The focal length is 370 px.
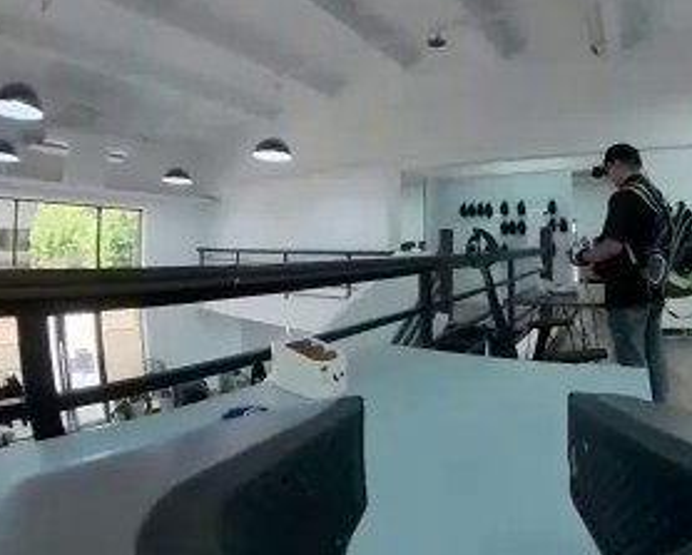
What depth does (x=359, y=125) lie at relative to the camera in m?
5.59

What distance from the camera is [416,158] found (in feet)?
16.64

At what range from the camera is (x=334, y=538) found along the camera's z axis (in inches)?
3.38

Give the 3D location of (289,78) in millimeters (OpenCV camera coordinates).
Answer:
(-923, -2762, 5062)

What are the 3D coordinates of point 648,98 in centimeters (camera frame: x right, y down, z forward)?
(337.4, -204.7, 303.7)

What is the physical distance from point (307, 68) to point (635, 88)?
14.815 feet

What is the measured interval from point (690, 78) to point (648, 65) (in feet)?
1.79

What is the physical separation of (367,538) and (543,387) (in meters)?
0.53

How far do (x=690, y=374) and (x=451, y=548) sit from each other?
122.29 inches

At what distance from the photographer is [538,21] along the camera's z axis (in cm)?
322.6

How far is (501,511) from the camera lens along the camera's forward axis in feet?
1.29

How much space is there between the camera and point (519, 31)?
353.0cm

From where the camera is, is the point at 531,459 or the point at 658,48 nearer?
the point at 531,459

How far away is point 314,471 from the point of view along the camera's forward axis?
0.08 m

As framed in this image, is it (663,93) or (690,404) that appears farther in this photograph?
(663,93)

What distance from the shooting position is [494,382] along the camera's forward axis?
816 mm

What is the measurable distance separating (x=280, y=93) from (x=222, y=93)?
34.20 inches

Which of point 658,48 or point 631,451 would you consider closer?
point 631,451

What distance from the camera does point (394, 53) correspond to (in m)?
4.45

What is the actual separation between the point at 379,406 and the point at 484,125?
4.60 metres

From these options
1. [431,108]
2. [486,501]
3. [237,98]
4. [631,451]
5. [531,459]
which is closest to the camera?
[631,451]

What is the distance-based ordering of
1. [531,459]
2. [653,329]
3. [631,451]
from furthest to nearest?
[653,329], [531,459], [631,451]

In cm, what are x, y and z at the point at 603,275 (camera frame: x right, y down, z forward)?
(140.5, 2.7, 176.1)
